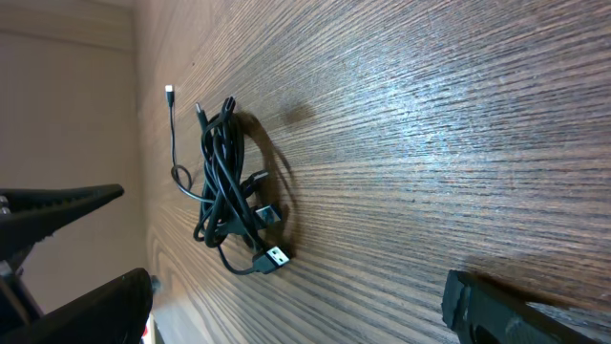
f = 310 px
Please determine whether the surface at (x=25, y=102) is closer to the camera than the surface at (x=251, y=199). No
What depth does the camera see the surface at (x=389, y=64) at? 12 cm
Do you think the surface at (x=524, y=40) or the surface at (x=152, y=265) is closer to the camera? The surface at (x=524, y=40)
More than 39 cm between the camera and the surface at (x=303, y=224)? No
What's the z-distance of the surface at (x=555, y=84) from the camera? 7 cm
